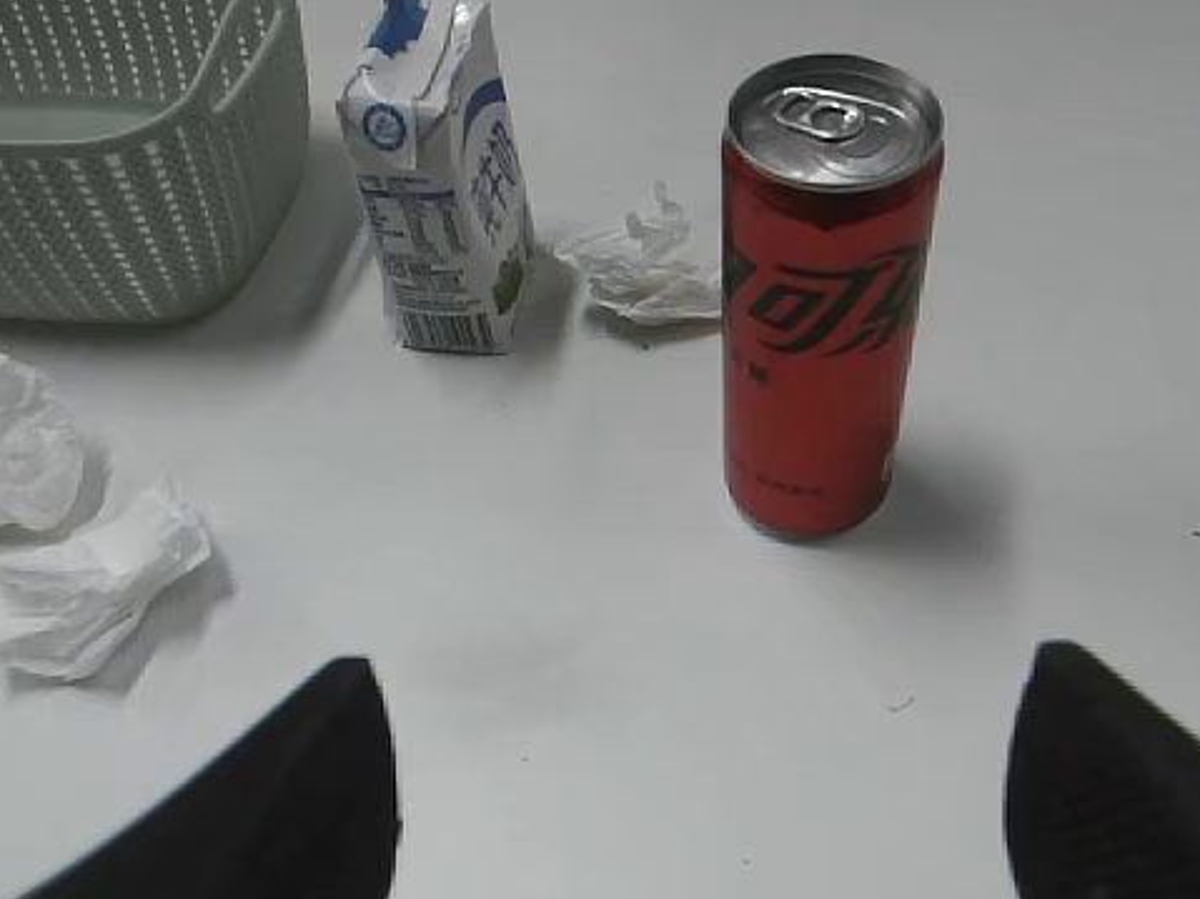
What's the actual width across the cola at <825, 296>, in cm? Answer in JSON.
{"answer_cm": 5.4}
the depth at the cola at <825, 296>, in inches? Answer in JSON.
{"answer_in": 12.5}
